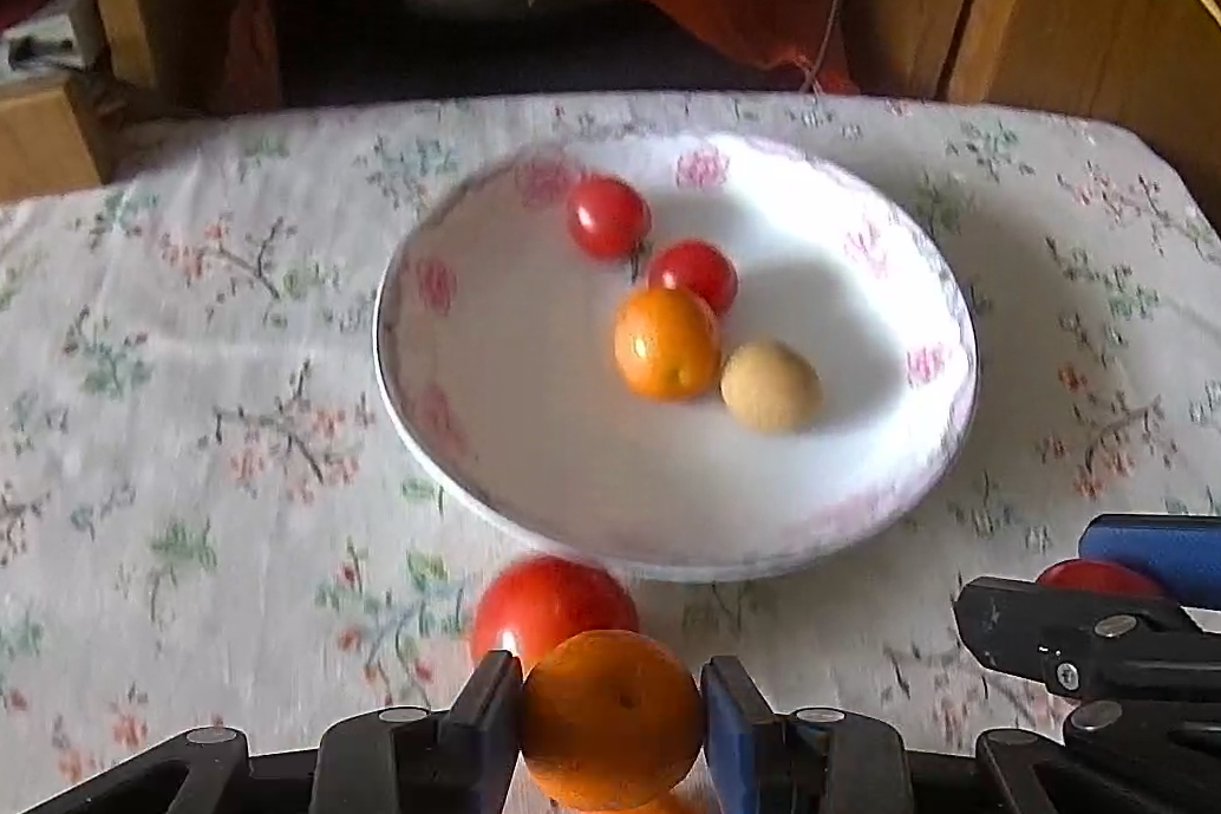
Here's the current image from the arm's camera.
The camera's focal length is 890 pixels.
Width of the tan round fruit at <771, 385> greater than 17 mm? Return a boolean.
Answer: True
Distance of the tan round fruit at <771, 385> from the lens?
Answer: The estimated depth of the tan round fruit at <771, 385> from the camera is 253 mm.
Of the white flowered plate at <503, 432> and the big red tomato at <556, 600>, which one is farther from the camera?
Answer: Seen from the camera, of the big red tomato at <556, 600> and the white flowered plate at <503, 432> the further one is the white flowered plate.
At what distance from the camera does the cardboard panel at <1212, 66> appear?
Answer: The camera is separated from the cardboard panel at <1212, 66> by 346 mm.
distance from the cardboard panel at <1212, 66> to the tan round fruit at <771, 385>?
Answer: The distance from the cardboard panel at <1212, 66> to the tan round fruit at <771, 385> is 336 mm.
